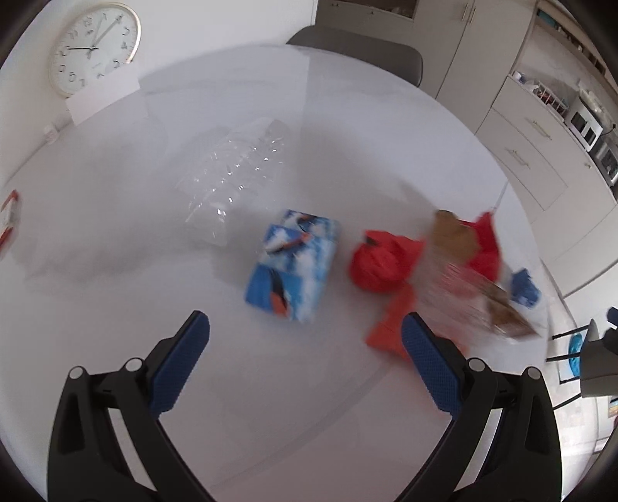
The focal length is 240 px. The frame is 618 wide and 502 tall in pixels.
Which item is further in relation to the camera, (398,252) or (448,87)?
(448,87)

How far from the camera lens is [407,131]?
0.335 metres

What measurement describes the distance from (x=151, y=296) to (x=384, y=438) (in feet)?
0.734

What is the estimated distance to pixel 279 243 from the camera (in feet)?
0.558

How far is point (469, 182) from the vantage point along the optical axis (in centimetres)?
29.6

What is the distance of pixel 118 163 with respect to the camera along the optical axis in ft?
0.796

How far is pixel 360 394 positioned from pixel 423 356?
0.317ft

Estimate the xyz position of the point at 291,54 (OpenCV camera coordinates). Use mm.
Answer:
(-36, -560, 502)

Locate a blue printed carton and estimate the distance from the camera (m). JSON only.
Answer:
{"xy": [293, 265], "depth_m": 0.164}

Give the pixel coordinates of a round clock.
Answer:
(94, 48)

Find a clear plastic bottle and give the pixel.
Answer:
[235,170]

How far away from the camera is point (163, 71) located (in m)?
0.424

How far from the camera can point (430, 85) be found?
1.304 meters

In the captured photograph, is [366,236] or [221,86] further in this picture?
[221,86]

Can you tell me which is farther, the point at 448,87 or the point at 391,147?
the point at 448,87

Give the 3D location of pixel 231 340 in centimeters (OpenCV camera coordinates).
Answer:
(-5.4, 6.6, 16.4)

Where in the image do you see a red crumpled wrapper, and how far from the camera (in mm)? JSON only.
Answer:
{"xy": [381, 263], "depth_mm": 158}

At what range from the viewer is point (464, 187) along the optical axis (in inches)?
11.28

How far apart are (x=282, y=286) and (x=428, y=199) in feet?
0.702

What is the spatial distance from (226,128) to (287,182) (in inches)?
5.53

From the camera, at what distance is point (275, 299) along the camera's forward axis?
0.521 feet
